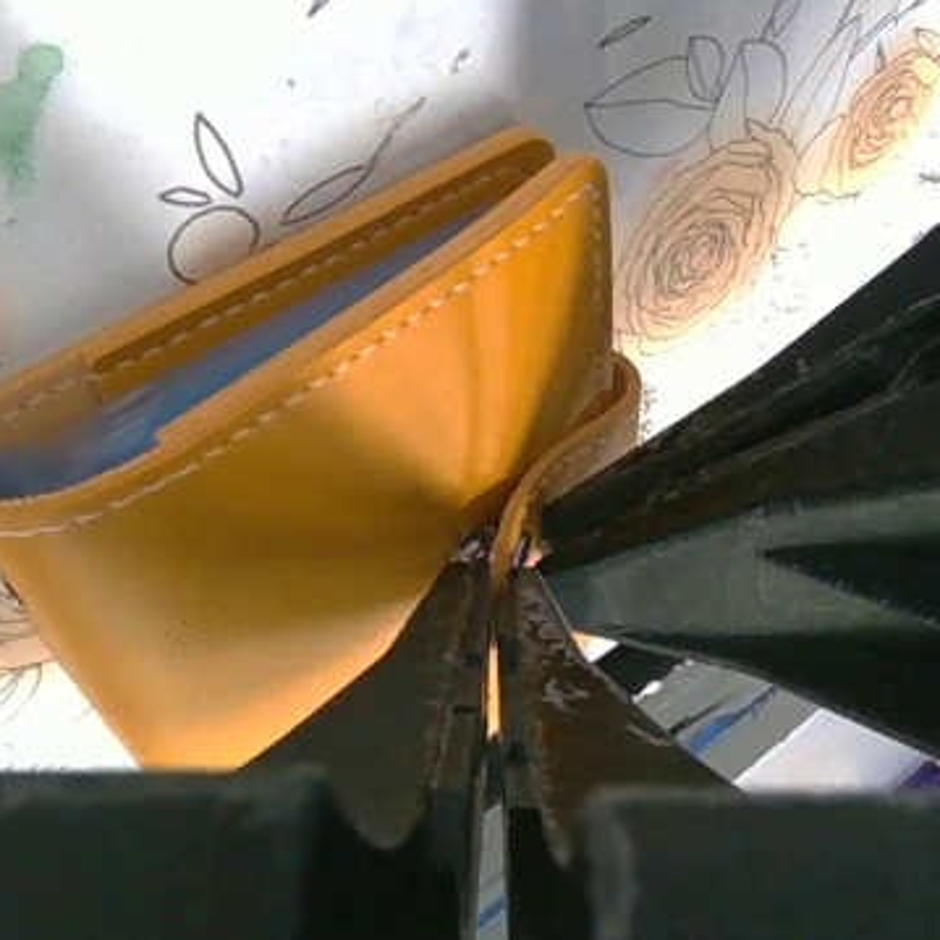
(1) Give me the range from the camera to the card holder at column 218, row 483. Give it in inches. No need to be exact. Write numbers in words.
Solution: four inches
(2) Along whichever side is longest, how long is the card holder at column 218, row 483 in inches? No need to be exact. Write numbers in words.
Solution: three inches
